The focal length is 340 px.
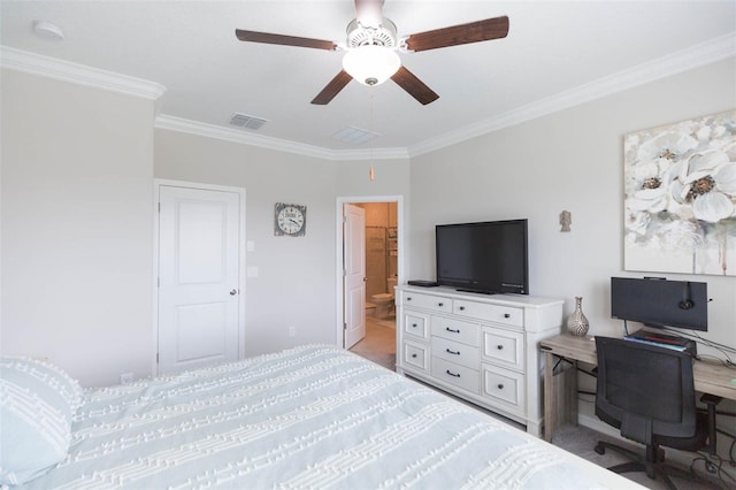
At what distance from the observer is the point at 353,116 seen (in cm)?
326

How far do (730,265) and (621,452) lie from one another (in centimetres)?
133

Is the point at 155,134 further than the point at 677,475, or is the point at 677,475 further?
the point at 155,134

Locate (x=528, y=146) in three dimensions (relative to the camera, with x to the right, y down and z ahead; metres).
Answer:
(1.44, -0.88, 3.07)

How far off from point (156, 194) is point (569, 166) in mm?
3700

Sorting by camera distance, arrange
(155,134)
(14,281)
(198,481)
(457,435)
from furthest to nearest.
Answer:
(155,134)
(14,281)
(457,435)
(198,481)

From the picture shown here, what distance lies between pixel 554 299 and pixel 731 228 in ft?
3.75

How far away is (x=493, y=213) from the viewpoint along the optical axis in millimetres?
3348

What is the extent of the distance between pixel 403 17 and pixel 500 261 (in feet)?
6.79

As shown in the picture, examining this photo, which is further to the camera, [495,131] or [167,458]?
[495,131]

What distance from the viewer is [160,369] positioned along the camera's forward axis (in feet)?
10.8

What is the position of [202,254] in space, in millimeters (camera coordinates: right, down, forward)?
(-1694, 100, 3506)

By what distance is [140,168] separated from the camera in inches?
104

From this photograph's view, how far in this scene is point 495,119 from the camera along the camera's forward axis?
3.25 meters

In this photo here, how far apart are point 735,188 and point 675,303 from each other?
2.47 feet

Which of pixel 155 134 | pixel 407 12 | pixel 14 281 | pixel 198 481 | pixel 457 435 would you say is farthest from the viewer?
pixel 155 134

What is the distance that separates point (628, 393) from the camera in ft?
6.35

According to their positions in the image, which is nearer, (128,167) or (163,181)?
(128,167)

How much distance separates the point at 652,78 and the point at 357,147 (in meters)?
2.81

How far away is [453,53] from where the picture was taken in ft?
7.25

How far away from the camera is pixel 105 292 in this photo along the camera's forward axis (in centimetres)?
250

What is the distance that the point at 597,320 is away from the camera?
8.52 ft

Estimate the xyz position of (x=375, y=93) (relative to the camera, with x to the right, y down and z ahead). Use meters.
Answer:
(0.06, -1.24, 2.79)
